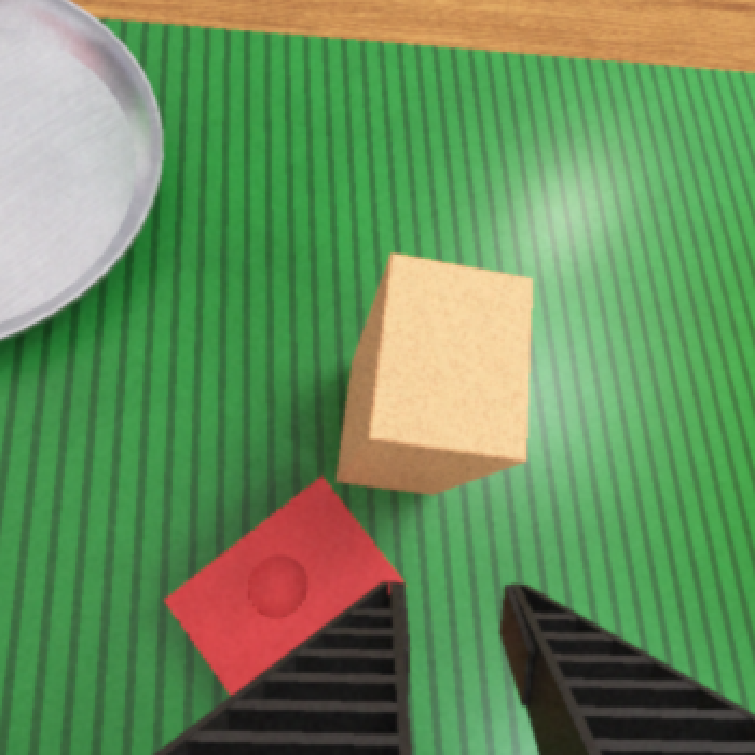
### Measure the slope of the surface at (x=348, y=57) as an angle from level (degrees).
0 deg

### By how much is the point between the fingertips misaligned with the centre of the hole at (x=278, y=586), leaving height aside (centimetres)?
3.7 cm

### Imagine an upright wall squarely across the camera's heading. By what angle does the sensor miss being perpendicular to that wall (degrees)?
19 deg

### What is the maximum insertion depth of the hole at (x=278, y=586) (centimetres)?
0.6 cm

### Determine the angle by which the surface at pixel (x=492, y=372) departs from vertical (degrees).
90 deg

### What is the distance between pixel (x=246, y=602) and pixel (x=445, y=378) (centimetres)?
16.8 cm

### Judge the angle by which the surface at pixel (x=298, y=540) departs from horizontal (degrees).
0 deg

